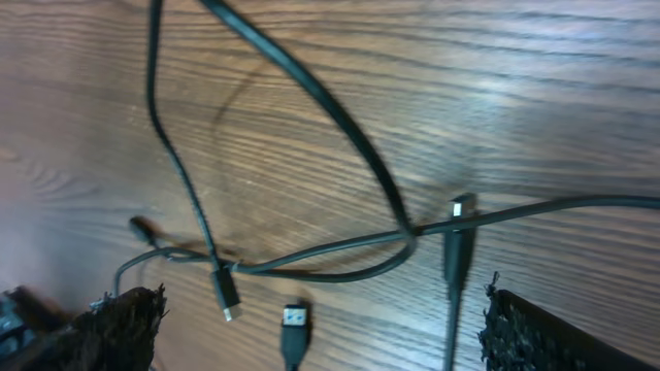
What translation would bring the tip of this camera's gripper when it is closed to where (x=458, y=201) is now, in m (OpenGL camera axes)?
(0.058, 0.027, -0.053)

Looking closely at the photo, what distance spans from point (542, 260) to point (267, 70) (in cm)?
16.4

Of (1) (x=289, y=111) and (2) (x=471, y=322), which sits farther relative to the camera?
(1) (x=289, y=111)

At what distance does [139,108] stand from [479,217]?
25.1 centimetres

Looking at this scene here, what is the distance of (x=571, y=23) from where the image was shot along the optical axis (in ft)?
0.389

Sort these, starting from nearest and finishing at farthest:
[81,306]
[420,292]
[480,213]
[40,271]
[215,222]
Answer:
[480,213] → [420,292] → [215,222] → [81,306] → [40,271]

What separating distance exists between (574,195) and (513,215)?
0.023 meters

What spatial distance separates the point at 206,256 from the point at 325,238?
10.6 cm

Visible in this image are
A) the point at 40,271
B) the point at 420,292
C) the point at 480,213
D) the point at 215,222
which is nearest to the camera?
the point at 480,213

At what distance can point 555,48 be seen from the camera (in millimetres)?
122

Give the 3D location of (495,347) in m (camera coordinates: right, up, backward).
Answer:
(0.047, -0.046, -0.093)

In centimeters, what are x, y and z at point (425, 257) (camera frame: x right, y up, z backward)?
(4.7, -3.5, -16.2)

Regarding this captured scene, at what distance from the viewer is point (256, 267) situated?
21.6 cm

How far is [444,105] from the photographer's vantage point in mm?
145

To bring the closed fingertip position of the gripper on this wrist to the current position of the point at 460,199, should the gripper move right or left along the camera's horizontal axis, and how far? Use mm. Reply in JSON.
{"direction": "right", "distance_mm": 59}

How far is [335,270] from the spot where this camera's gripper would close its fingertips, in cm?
9.7

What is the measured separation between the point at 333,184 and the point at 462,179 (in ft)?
0.215

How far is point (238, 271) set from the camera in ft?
0.753

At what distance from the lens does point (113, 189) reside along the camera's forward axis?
0.980 ft

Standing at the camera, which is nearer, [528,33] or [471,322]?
[528,33]

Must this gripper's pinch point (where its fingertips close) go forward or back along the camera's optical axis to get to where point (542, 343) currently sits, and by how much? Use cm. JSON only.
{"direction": "back", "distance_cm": 2.2}

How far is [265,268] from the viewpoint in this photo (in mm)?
213

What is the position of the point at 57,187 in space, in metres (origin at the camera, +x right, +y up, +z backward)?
(-0.291, -0.003, -0.358)

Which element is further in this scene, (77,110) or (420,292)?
(77,110)

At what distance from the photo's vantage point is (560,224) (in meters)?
0.131

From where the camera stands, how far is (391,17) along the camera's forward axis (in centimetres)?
15.0

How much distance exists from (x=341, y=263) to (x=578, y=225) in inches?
4.34
